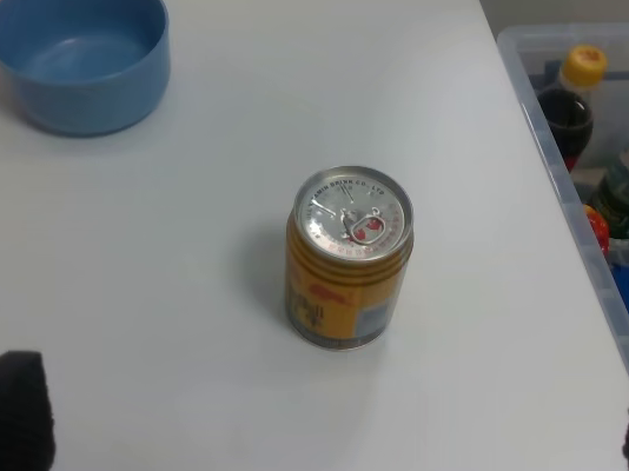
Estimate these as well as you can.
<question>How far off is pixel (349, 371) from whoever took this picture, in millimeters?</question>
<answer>394 mm</answer>
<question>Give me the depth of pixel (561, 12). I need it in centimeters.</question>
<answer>72.8 cm</answer>
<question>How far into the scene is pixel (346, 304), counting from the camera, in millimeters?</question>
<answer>352 mm</answer>
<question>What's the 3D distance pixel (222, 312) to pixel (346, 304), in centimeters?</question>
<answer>9.1 cm</answer>
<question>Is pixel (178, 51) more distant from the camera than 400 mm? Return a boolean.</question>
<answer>true</answer>
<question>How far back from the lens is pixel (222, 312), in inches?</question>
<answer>16.2 in</answer>
